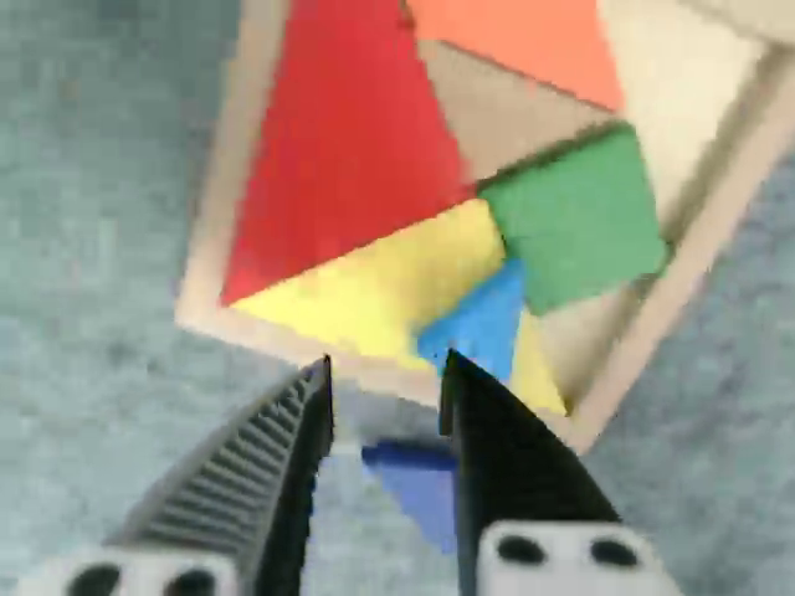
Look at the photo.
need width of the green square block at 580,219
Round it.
3 centimeters

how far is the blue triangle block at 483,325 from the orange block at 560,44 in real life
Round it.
6 centimeters

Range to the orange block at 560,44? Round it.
12 centimeters

